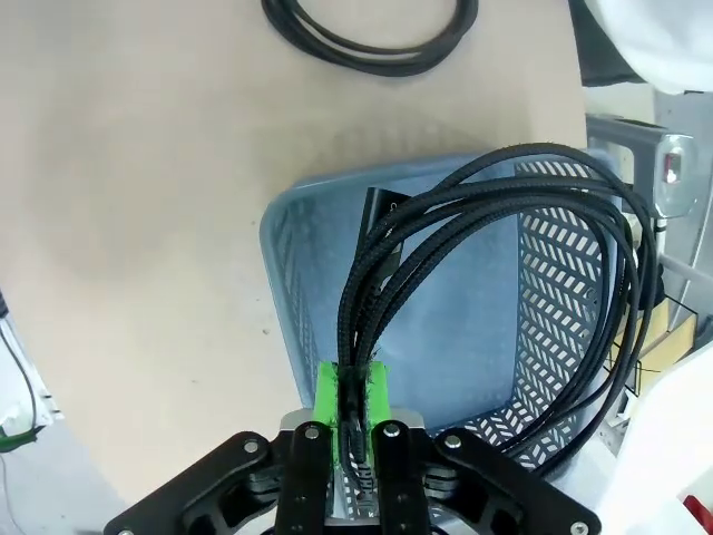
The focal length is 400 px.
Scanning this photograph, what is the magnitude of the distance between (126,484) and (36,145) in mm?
389

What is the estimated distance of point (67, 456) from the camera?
1391mm

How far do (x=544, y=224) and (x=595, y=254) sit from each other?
2.56 inches

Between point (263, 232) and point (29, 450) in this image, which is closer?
point (263, 232)

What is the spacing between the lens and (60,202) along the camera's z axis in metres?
0.28

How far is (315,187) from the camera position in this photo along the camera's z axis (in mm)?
186

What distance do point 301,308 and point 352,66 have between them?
0.18 metres

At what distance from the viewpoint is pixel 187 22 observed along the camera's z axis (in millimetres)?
246

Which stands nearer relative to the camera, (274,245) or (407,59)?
(274,245)

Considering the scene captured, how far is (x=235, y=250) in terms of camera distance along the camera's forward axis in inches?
12.48

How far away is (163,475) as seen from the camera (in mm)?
390

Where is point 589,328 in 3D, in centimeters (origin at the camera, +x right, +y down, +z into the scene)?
(17.5, 3.8, 26.6)

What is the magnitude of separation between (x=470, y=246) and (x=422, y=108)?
127 millimetres

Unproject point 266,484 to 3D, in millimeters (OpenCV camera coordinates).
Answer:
(-23, 54, 93)

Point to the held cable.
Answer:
(362,302)

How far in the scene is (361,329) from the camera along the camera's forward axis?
0.449 feet

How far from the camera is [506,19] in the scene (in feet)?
0.92

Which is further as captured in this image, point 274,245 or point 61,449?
point 61,449
